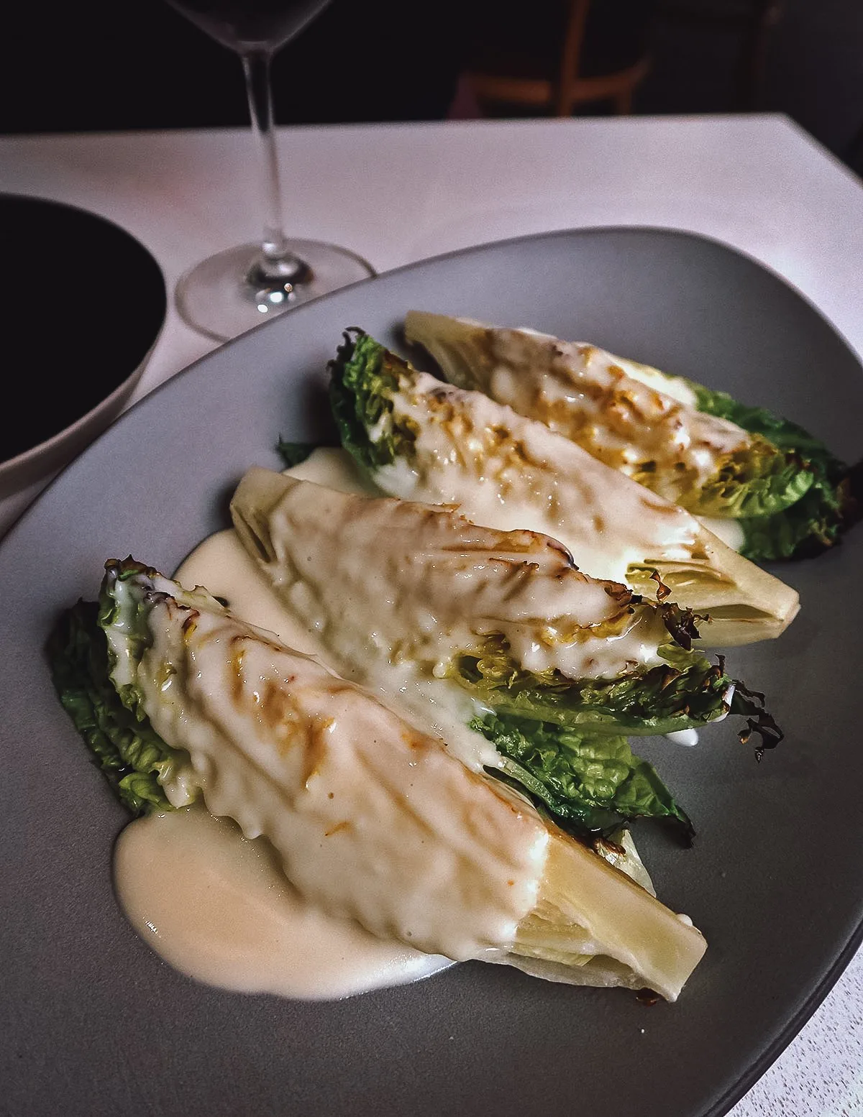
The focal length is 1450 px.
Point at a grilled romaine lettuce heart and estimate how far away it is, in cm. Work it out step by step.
Location: (360, 796)
Opposite edges: (65, 621), (677, 992)
Size in pixels = sqrt((677 - 65)^2 + (992 - 621)^2) = 716 px
True size ≈ 16.6 cm
Distance from the camera = focal length * true size / size in pixels = 1450 * 16.6 / 716 = 33.6 cm
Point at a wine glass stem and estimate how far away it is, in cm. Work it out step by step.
Location: (268, 167)
Opposite edges: (253, 49), (280, 277)
Size in pixels = sqrt((280 - 253)^2 + (277 - 49)^2) = 230 px
True size ≈ 7.7 cm
Distance from the camera = focal length * true size / size in pixels = 1450 * 7.7 / 230 = 48.5 cm
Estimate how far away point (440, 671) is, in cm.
36.7
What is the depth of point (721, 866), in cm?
33.6
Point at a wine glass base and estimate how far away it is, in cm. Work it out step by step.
Location: (259, 302)
Opposite edges: (177, 308), (364, 260)
Size in pixels = sqrt((364 - 177)^2 + (308 - 260)^2) = 193 px
True size ≈ 6.9 cm
Distance from the camera = focal length * true size / size in pixels = 1450 * 6.9 / 193 = 51.8 cm
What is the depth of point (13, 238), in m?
0.488
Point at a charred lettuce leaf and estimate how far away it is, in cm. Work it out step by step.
Location: (604, 697)
Opposite edges: (449, 675), (747, 711)
Size in pixels = sqrt((747 - 449)^2 + (711 - 675)^2) = 300 px
True size ≈ 7.4 cm
Distance from the camera = focal length * true size / size in pixels = 1450 * 7.4 / 300 = 35.8 cm
